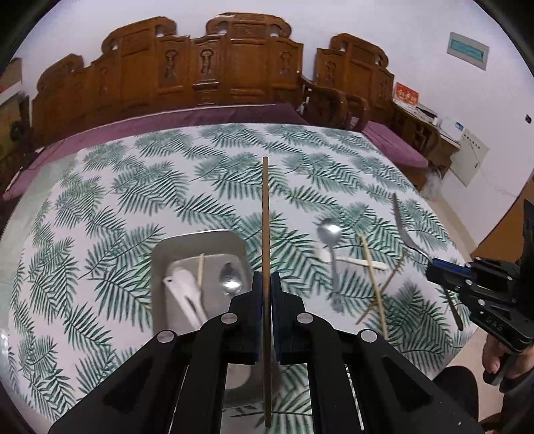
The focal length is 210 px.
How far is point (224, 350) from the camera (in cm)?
6.6
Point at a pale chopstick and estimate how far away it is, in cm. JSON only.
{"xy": [362, 237], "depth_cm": 35.6}
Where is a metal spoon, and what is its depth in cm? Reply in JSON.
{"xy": [230, 280], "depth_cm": 25.3}
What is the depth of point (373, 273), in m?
0.302
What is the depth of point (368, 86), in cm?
112.4
